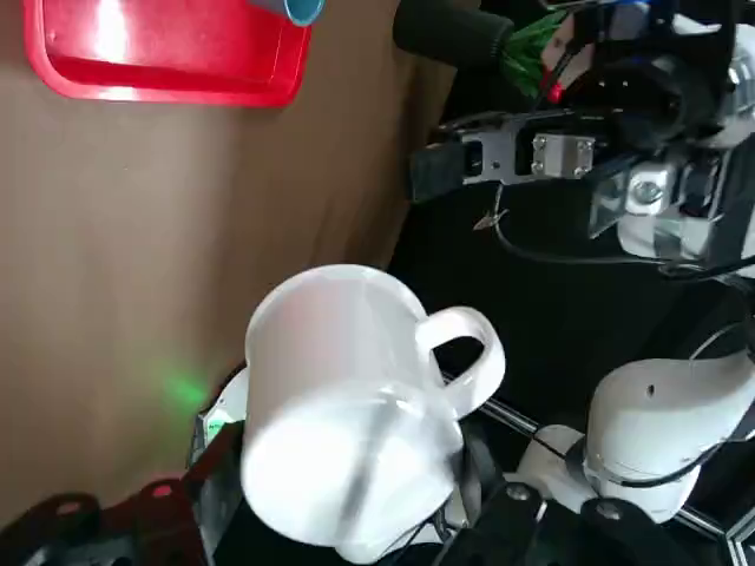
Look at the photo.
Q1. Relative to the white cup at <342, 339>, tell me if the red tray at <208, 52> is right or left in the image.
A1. left

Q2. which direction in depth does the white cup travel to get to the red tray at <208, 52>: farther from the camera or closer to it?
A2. farther

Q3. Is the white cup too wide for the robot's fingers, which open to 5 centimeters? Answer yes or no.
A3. Yes.

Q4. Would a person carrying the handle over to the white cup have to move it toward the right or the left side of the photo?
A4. left

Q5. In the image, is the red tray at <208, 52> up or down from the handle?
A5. up

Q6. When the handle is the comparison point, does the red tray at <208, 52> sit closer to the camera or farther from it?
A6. farther

